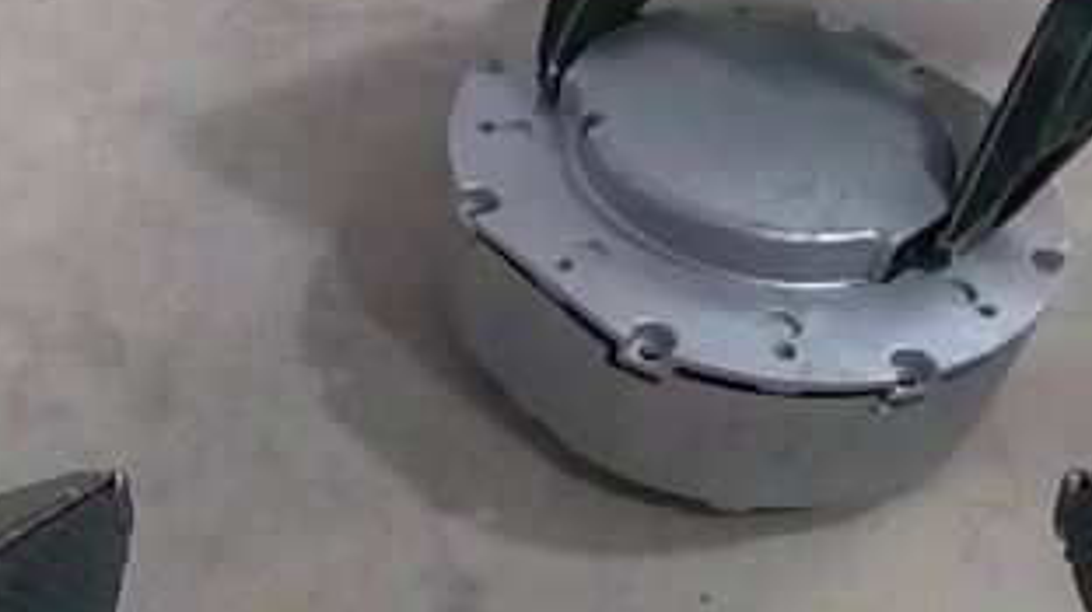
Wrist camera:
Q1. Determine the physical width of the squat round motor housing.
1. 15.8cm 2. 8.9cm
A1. 2. 8.9cm

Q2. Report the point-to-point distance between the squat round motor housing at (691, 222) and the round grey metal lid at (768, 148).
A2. 2.1cm

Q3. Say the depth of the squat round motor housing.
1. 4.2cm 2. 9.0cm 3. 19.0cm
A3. 3. 19.0cm

